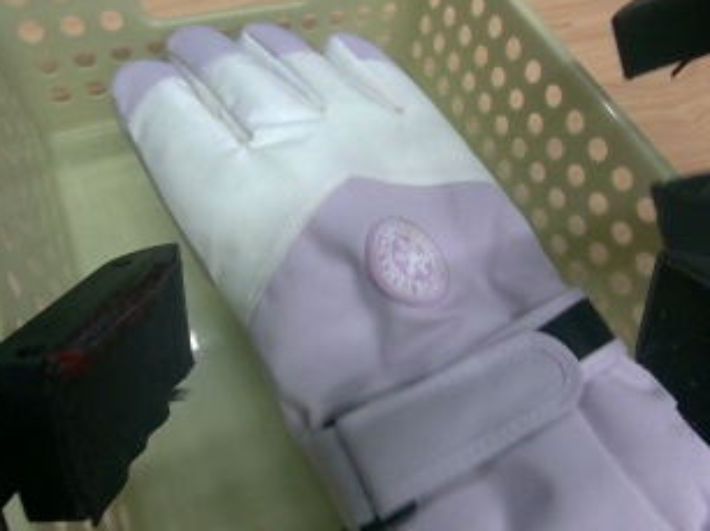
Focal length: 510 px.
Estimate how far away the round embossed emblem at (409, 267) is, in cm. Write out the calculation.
Physical span ≈ 2.9 cm
Edge pixels: (372, 230), (439, 297)
Span in pixels = sqrt((439 - 372)^2 + (297 - 230)^2) = 95 px
Distance = focal length * physical span / span in pixels = 510 * 2.9 / 95 = 15.6 cm
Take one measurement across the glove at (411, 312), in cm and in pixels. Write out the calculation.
Physical span ≈ 10.1 cm
Edge pixels: (286, 414), (523, 223)
Span in pixels = sqrt((523 - 286)^2 + (414 - 223)^2) = 304 px
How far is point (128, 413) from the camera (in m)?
0.069
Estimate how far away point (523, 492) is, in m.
0.130
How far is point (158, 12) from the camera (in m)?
0.293
